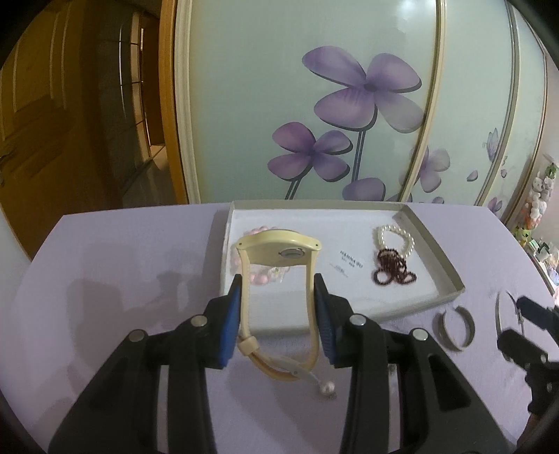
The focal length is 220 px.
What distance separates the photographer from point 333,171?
69.6cm

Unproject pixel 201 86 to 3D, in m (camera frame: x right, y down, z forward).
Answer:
(-0.210, -0.385, 0.462)

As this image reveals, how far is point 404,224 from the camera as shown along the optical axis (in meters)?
0.32

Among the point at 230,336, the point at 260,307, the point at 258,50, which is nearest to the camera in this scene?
the point at 230,336

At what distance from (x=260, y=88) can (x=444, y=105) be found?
2.347ft

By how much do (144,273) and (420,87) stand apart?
0.89 m

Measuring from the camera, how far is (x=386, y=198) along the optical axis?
2.634ft

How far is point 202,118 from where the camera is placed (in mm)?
524

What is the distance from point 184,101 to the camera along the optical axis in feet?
1.54

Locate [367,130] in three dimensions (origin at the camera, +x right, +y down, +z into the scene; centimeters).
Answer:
(29.0, -32.0, 60.6)

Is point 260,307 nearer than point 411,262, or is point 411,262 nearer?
point 260,307

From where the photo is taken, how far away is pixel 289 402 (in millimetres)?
134

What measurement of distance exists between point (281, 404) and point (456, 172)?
3.964ft

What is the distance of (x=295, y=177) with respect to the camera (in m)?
0.70

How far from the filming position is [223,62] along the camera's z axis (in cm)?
42.7

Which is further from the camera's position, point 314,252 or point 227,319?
point 314,252

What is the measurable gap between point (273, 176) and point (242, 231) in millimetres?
438

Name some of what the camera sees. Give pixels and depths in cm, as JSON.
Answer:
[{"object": "cream watch", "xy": [278, 279], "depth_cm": 23.1}, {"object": "tray", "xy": [433, 251], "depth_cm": 26.0}]
